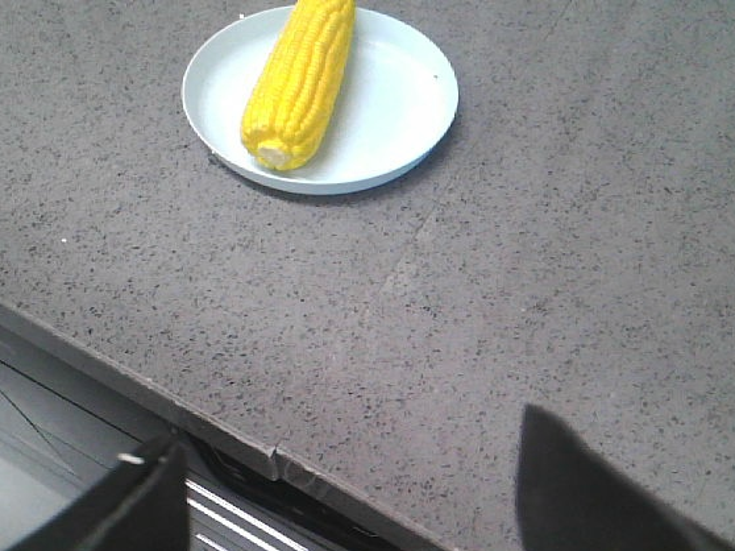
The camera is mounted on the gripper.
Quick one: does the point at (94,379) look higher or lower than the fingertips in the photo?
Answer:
higher
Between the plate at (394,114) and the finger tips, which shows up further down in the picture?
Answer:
the finger tips
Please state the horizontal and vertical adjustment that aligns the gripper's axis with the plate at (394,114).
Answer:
2.9 cm to the right and 3.4 cm up
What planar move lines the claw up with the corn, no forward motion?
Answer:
3.3 cm to the left and 5.9 cm up
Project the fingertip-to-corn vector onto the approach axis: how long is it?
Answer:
about 32.1 cm
